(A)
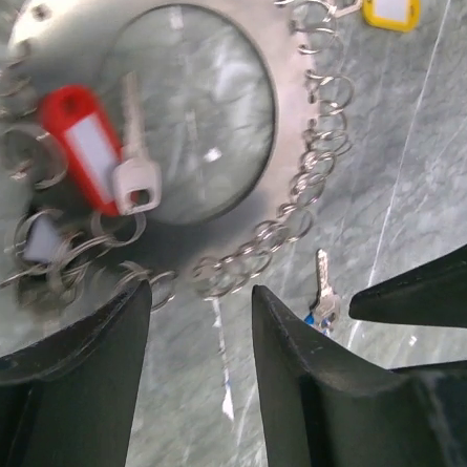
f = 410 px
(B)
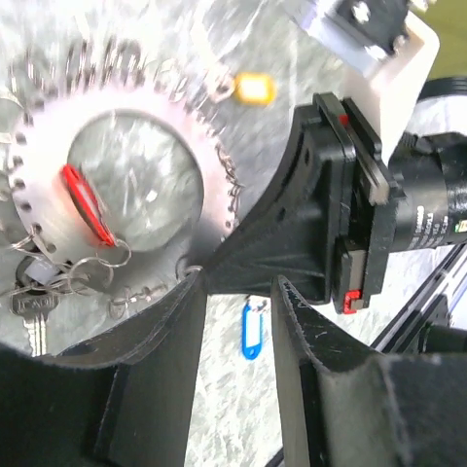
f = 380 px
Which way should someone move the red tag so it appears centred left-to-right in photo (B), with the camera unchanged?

right

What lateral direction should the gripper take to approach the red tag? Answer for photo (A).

left

